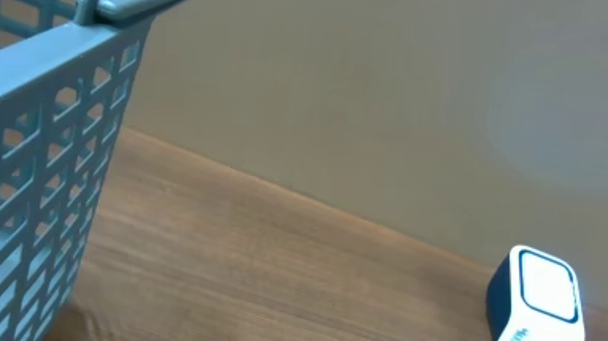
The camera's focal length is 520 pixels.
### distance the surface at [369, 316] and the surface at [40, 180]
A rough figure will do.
383 millimetres.

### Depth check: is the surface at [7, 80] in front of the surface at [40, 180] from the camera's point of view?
Yep.

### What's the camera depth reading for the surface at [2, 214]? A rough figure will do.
201 millimetres.

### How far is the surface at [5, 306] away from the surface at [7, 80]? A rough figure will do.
141 millimetres.

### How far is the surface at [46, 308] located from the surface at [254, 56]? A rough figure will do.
400 millimetres.

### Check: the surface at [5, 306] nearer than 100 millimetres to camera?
Nope.

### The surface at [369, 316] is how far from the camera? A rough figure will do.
529 millimetres.

